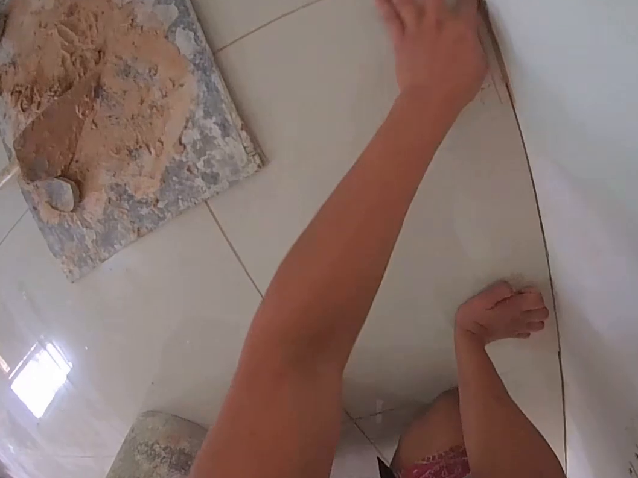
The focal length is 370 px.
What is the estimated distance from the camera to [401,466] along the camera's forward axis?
18.69 inches

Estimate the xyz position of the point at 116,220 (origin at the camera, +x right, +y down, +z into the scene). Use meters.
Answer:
(-0.294, -0.027, 0.477)

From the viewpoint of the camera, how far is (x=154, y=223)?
0.47 m

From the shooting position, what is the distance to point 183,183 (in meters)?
0.44

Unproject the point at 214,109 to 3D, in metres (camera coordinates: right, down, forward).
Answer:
(-0.125, -0.146, 0.400)

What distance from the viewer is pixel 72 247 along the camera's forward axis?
51.1 centimetres

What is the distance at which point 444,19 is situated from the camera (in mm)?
287

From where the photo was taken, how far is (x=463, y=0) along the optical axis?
295 millimetres

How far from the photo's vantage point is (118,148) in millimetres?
433

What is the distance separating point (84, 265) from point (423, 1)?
0.59 metres

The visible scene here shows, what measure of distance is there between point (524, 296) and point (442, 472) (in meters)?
0.27

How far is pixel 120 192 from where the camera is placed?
1.513 ft

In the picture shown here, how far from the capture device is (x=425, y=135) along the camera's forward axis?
296mm

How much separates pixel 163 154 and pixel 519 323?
515 millimetres

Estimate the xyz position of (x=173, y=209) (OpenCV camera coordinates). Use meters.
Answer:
(-0.193, -0.038, 0.462)

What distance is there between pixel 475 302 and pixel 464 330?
0.04 m
